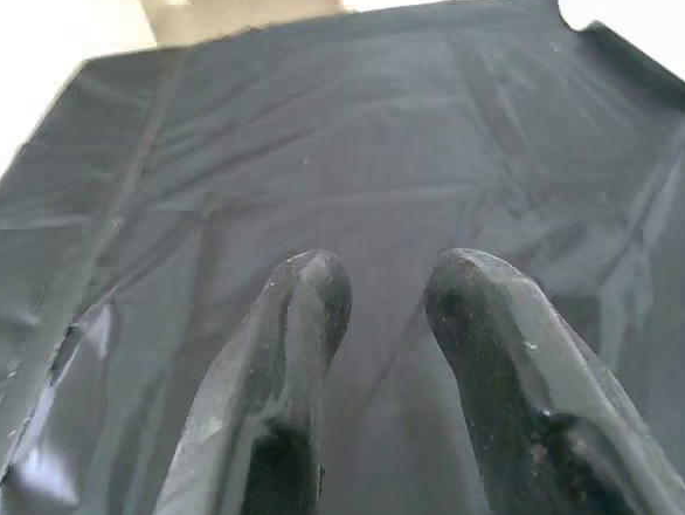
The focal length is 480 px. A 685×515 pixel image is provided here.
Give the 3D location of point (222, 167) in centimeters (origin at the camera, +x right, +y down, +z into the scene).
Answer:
(-9.3, -7.0, 36.7)

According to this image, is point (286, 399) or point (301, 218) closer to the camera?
point (286, 399)

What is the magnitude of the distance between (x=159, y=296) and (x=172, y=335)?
0.032 meters

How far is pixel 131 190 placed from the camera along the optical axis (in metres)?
0.365

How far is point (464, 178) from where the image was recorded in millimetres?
316

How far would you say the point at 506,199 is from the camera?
0.299 metres

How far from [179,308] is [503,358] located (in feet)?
0.789

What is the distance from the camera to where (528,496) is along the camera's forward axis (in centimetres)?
6.5

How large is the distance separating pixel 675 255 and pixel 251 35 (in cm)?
42.4

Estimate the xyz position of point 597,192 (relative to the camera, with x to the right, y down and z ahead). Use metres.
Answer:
(0.156, -0.040, 0.286)

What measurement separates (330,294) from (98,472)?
214 millimetres

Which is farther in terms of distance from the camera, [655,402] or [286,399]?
[655,402]

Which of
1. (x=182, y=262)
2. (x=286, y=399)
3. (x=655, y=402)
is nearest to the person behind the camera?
(x=286, y=399)

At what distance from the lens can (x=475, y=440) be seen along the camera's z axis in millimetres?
80

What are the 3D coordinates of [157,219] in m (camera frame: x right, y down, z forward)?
(-0.131, -0.027, 0.335)

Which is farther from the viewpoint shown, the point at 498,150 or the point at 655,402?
the point at 498,150

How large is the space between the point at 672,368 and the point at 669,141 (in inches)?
6.68

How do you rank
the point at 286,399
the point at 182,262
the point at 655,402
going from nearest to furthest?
the point at 286,399, the point at 655,402, the point at 182,262

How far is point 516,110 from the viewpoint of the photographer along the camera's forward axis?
362 millimetres

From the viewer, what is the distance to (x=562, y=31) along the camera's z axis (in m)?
0.418

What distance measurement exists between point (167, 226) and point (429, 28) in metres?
0.305

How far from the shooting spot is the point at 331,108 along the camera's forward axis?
1.279 ft

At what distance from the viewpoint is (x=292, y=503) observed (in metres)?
0.063
